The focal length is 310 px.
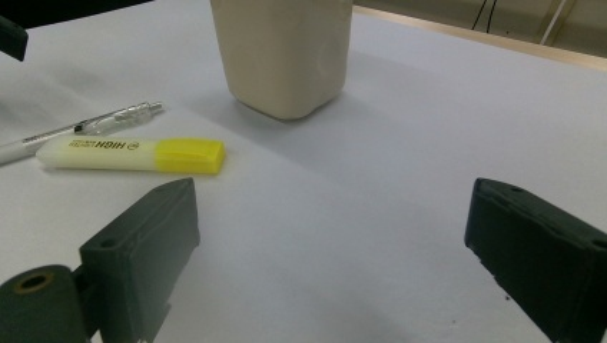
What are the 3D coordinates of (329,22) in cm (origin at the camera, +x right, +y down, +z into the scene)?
(1.8, -9.8, 20.4)

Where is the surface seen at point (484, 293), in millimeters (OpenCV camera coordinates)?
(82, 55, 139)

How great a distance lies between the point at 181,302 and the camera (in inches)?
5.48

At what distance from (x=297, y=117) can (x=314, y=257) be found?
117 mm

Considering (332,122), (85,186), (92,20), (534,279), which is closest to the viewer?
(534,279)

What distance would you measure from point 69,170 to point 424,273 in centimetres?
22.6

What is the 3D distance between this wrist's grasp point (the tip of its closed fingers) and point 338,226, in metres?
0.061

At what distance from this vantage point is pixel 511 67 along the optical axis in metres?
0.302

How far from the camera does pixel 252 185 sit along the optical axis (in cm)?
19.3

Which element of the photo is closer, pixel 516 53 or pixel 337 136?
pixel 337 136

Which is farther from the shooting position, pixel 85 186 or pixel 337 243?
pixel 85 186

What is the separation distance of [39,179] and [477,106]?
1.057 ft

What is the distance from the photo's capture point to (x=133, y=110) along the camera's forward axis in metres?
0.241

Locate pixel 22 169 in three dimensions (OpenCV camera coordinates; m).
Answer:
(-0.188, -0.001, 0.207)

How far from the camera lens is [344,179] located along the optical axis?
194mm

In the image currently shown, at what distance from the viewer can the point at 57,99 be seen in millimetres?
275

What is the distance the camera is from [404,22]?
1.529 feet

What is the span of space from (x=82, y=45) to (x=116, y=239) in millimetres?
418

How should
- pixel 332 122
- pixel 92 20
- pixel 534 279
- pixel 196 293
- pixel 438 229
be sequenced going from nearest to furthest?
pixel 534 279
pixel 196 293
pixel 438 229
pixel 332 122
pixel 92 20

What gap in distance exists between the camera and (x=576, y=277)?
0.202 feet

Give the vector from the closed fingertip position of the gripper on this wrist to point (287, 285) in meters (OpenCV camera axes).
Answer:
(-0.016, 0.047, 0.032)

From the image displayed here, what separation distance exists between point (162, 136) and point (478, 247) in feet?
0.707

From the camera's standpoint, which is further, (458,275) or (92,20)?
(92,20)

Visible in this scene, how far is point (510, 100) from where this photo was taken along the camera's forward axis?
25.9 cm

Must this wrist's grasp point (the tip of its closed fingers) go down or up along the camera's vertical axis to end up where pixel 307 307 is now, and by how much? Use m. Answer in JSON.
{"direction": "down", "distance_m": 0.054}

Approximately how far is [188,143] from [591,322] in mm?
198

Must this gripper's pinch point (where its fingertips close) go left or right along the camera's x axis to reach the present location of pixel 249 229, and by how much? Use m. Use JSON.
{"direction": "left", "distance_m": 0.037}
